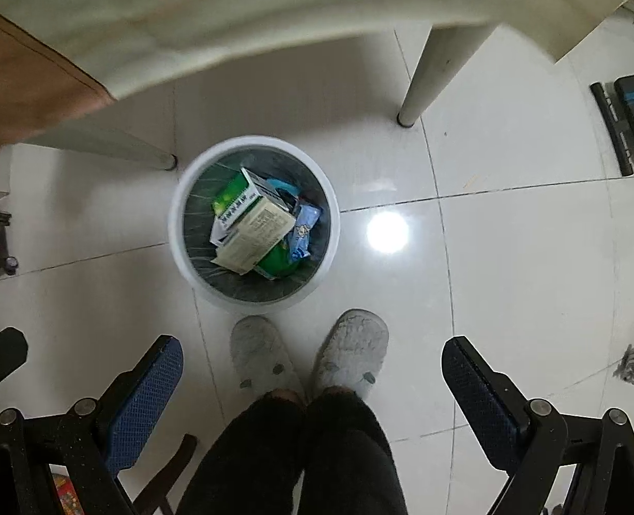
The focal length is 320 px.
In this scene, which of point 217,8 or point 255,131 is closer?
point 217,8

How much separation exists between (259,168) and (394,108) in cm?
36.0

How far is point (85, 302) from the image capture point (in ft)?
2.421

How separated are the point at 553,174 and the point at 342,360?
2.296 ft

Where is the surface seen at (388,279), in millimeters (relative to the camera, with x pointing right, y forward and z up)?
(155, 679, -49)

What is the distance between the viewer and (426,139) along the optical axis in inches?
25.79

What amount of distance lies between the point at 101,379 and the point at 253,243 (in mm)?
727

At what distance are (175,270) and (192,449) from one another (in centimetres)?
48.2

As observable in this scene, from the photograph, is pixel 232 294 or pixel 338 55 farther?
pixel 338 55

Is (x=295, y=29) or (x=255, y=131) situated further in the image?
(x=255, y=131)

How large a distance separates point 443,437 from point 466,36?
850mm

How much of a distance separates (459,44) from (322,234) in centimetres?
31.6

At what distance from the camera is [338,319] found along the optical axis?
27.05 inches

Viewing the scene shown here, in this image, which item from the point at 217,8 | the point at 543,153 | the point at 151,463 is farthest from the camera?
the point at 151,463

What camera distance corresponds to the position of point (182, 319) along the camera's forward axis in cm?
71.7

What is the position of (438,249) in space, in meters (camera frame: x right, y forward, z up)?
(0.267, 0.668, 0.017)

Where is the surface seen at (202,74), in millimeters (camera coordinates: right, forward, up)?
(-288, 676, 463)

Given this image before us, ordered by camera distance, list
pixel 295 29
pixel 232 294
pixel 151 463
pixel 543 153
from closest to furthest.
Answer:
pixel 295 29
pixel 232 294
pixel 543 153
pixel 151 463

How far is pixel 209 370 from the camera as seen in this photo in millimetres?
719

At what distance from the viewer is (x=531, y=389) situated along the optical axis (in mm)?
669

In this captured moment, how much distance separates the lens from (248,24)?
192 mm

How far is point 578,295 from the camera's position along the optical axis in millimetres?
647

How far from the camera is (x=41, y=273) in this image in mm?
751
